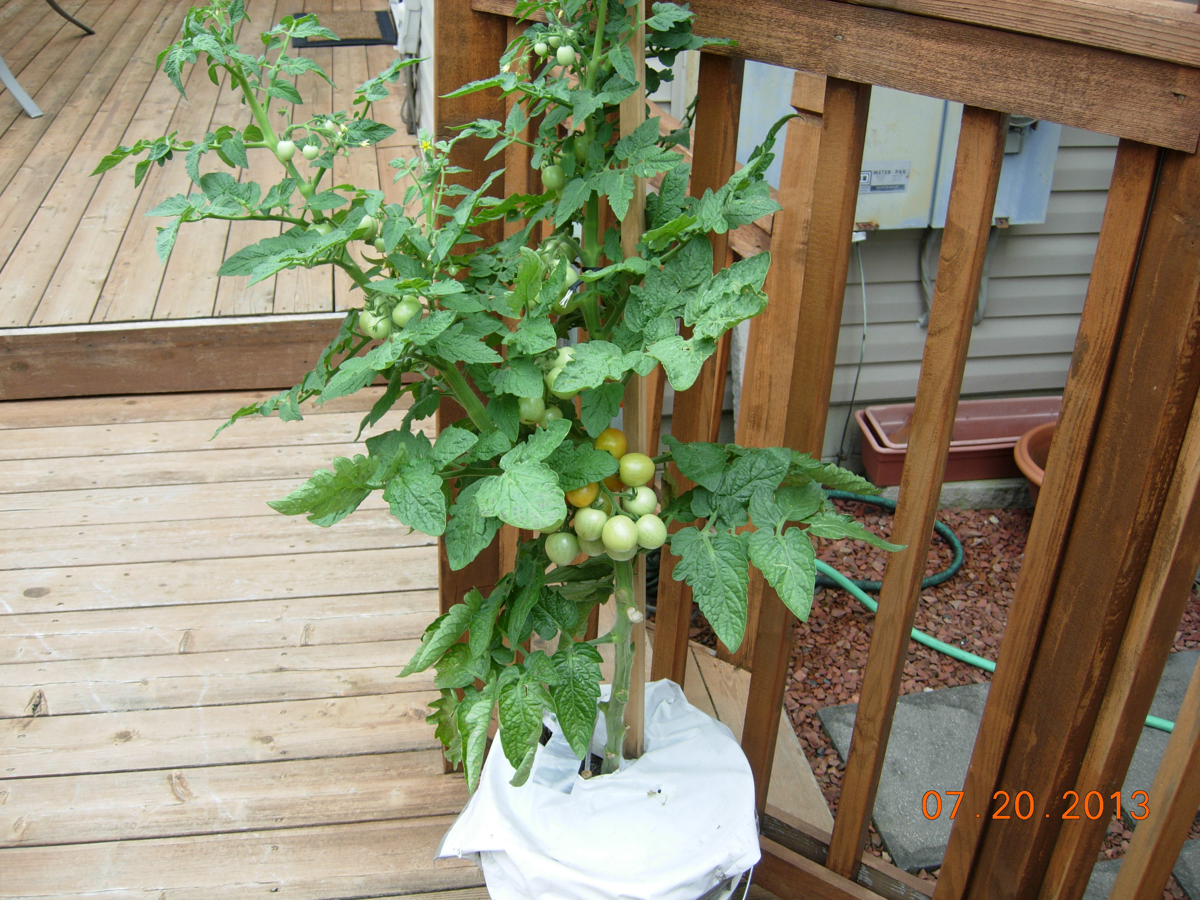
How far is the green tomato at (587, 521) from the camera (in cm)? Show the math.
Edge pixels: (572, 522), (606, 522)
Physical size: about 3.4 cm
Size in pixels = 606 - 572 = 34 px
Focal length: about 1250 px
Distance from the camera = focal length * physical size / size in pixels = 1250 * 3.4 / 34 = 125.0 cm
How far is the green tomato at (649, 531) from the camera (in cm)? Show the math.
Edge pixels: (651, 513), (651, 549)
Physical size: about 3.5 cm
Size in pixels = 549 - 513 = 36 px
Distance from the camera = focal length * physical size / size in pixels = 1250 * 3.5 / 36 = 121.5 cm
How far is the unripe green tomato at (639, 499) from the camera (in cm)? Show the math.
Edge pixels: (622, 504), (658, 504)
Physical size: about 3.7 cm
Size in pixels = 658 - 622 = 36 px
Distance from the camera = focal length * physical size / size in pixels = 1250 * 3.7 / 36 = 128.5 cm
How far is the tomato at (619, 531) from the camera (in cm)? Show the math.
Edge pixels: (619, 514), (619, 552)
Physical size: about 3.8 cm
Size in pixels = 552 - 514 = 38 px
Distance from the camera = focal length * physical size / size in pixels = 1250 * 3.8 / 38 = 125.0 cm
